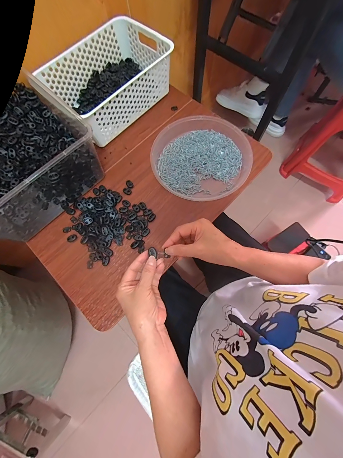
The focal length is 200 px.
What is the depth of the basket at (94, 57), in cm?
51.5
